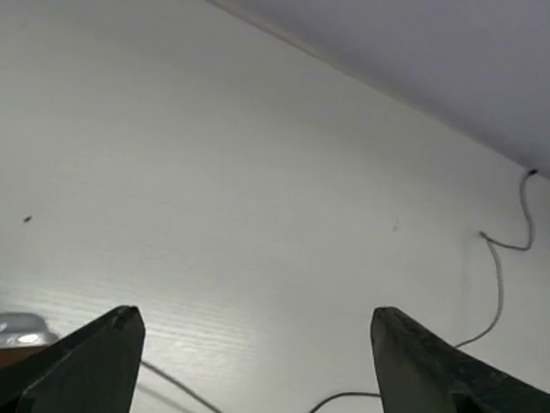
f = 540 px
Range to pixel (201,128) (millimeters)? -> 510 millimetres
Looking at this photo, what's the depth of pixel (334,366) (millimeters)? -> 492 millimetres
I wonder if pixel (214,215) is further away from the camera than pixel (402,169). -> No
